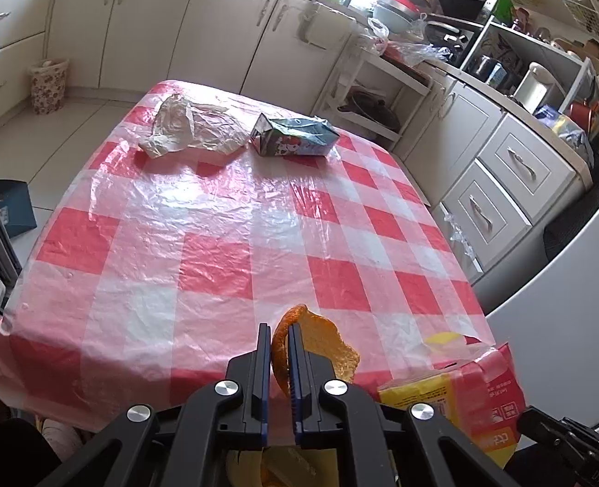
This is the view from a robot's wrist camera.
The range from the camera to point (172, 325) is 158 mm.
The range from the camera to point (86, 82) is 955 mm.
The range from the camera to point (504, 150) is 714 mm.
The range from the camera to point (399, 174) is 535 mm.
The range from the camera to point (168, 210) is 223 mm.
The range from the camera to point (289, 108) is 1310 mm.
